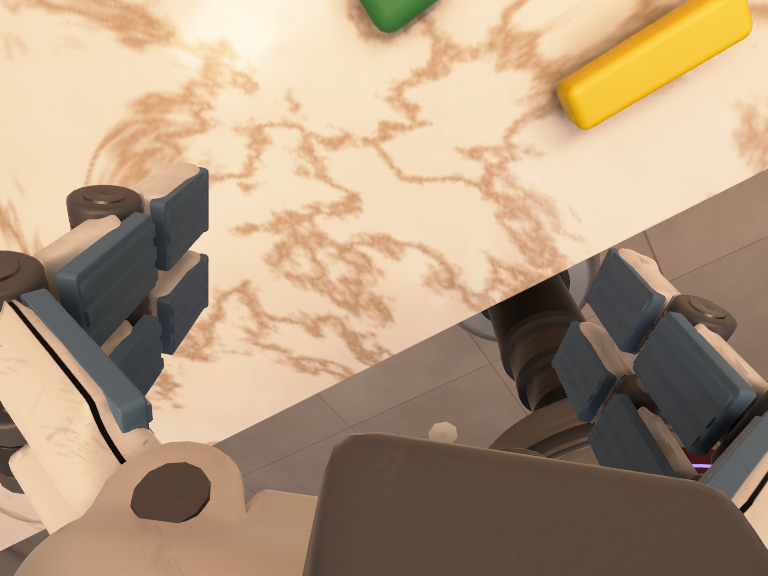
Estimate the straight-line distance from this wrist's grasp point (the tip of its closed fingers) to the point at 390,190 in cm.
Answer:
20.0

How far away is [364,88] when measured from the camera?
11.90 inches

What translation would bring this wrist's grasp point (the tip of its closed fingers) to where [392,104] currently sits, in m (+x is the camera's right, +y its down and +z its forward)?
(0.001, -0.117, 0.158)

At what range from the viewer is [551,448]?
0.480 metres

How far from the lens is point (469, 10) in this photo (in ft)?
0.913

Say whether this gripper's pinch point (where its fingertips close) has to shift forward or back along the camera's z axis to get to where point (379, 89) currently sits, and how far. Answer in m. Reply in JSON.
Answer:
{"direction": "forward", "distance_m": 0.153}

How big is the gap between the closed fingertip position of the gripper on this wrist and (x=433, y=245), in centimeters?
21.6

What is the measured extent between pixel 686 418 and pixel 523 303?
0.743 m

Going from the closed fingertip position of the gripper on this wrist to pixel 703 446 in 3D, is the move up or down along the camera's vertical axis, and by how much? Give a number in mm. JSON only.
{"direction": "down", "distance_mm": 37}

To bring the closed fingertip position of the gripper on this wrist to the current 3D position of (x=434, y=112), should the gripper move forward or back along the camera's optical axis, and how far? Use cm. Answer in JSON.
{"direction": "forward", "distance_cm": 16.0}

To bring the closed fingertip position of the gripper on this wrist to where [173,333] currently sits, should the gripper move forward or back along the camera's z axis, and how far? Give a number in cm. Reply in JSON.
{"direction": "back", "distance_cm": 2.0}

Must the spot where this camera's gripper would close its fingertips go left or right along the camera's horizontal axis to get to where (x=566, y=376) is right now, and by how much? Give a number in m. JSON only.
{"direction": "right", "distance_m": 0.055}

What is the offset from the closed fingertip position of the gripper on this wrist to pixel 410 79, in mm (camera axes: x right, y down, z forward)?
(12, -130, 149)

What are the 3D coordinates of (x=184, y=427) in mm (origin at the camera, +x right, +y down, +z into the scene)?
(-203, 142, 476)

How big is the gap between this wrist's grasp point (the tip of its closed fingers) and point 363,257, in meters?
0.220

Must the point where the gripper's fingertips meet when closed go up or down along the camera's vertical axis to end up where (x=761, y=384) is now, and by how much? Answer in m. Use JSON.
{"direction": "down", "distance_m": 0.024}

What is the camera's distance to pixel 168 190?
0.114 metres

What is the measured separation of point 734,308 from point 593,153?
4.989ft

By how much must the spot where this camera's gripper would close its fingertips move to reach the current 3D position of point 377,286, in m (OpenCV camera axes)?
(-0.010, 0.003, 0.232)

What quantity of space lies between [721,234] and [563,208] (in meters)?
1.316
